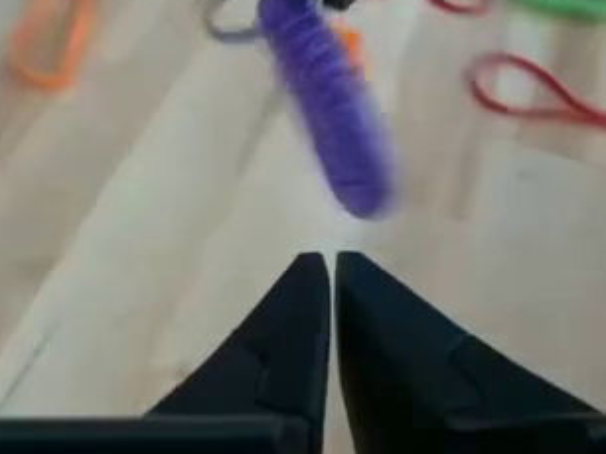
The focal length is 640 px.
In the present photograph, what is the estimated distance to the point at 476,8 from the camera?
1.047 ft

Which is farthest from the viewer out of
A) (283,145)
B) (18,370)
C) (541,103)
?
(541,103)

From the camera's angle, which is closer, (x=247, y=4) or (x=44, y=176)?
(x=44, y=176)

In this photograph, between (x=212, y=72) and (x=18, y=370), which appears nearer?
(x=18, y=370)

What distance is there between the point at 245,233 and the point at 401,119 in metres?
0.09

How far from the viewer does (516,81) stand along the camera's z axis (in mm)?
292

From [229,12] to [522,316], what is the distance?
0.19 metres

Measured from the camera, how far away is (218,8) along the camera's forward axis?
0.30 m

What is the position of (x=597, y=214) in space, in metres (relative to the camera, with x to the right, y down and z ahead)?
(0.114, -0.005, 0.254)

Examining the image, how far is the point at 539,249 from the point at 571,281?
0.051 ft

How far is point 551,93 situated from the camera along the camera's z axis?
289 millimetres

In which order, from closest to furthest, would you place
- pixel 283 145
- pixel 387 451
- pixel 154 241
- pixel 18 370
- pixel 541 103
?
pixel 387 451, pixel 18 370, pixel 154 241, pixel 283 145, pixel 541 103

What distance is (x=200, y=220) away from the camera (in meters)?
0.24

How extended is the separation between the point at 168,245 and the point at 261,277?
3.6 cm

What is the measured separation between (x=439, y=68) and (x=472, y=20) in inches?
1.61

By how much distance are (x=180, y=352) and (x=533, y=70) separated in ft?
0.67

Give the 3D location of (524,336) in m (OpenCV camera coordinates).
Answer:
(0.075, 0.037, 0.223)

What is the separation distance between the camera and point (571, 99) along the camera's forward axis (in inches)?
11.29

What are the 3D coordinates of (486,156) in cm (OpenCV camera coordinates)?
(7.5, -2.9, 26.6)

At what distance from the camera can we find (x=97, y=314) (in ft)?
0.71

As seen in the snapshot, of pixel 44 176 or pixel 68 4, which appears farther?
pixel 68 4

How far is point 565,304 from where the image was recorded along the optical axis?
23.1 centimetres

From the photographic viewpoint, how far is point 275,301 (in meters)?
0.09
